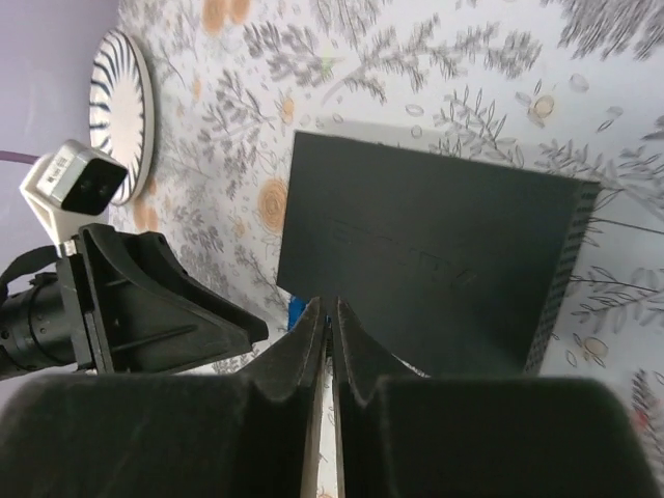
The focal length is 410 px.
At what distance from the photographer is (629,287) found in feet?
0.497

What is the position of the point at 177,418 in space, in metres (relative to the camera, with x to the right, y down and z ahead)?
(-0.012, 0.013, 0.032)

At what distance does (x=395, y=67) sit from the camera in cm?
21.6

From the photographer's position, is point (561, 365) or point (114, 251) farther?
point (114, 251)

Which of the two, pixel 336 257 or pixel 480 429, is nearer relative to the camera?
pixel 480 429

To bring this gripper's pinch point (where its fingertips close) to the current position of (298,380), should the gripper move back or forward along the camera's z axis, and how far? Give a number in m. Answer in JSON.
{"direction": "back", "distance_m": 0.074}

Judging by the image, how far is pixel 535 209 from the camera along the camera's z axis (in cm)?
14.9

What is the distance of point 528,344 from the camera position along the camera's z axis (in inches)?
6.09

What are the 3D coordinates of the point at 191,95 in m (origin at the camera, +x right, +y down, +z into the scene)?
(-0.132, -0.147, 0.379)

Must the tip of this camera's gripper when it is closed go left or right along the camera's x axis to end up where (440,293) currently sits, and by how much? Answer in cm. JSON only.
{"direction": "right", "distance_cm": 4.9}

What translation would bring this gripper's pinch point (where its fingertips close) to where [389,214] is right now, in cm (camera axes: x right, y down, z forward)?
(2.9, -3.8, 4.8)

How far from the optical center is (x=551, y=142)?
6.53 inches

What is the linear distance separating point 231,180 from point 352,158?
0.161 meters

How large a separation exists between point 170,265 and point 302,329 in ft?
0.699

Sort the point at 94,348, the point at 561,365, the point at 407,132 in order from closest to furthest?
the point at 561,365 → the point at 407,132 → the point at 94,348

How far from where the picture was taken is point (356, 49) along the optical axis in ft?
0.766

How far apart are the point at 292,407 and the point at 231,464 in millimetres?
15

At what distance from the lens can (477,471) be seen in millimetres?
29

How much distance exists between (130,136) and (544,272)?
1.553 ft

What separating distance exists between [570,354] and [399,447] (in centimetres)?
16.7

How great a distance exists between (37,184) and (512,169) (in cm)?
27.6

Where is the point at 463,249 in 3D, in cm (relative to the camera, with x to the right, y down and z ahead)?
(5.5, -0.2, 17.1)

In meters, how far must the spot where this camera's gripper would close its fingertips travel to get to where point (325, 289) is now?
0.085

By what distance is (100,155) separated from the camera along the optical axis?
264 mm

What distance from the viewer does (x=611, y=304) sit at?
0.156 metres

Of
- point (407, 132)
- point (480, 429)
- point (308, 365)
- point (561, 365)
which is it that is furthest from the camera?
point (407, 132)

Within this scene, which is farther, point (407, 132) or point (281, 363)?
point (407, 132)
